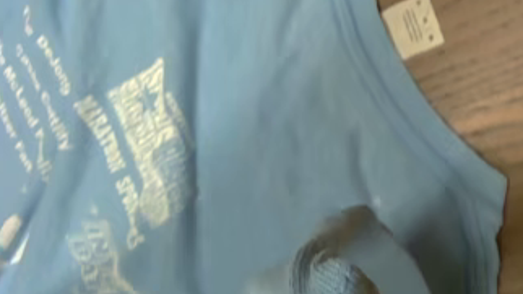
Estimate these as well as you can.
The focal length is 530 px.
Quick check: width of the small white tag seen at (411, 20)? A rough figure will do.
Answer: 2 centimetres
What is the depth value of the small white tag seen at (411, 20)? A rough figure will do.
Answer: 25 centimetres
